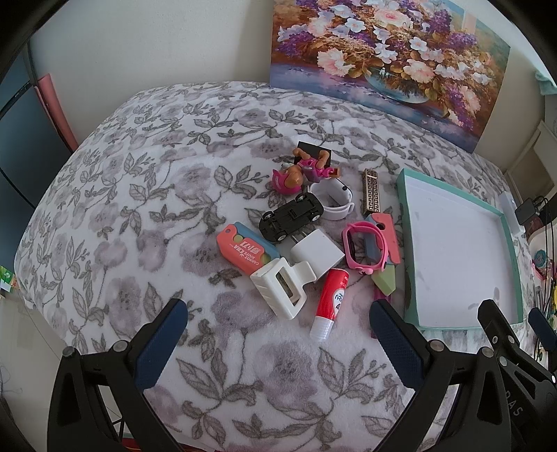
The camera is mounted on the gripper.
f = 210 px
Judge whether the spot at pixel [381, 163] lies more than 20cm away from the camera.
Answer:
Yep
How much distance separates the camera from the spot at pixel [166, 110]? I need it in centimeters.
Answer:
Looks like 40.6cm.
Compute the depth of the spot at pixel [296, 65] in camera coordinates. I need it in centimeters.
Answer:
The camera is 38.3cm from the spot at pixel [296, 65].
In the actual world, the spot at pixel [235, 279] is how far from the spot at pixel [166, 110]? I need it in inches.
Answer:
They're about 18.3in apart.
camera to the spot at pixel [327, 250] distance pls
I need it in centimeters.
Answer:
About 21.7cm from the camera.
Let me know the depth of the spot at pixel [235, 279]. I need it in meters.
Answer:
Roughly 0.227m from the viewpoint.
